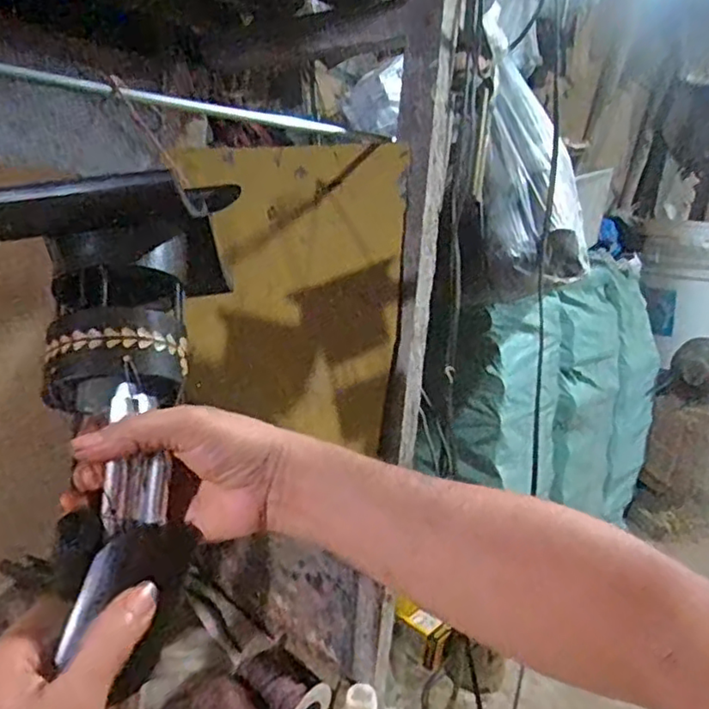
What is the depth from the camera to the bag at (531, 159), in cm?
79.2
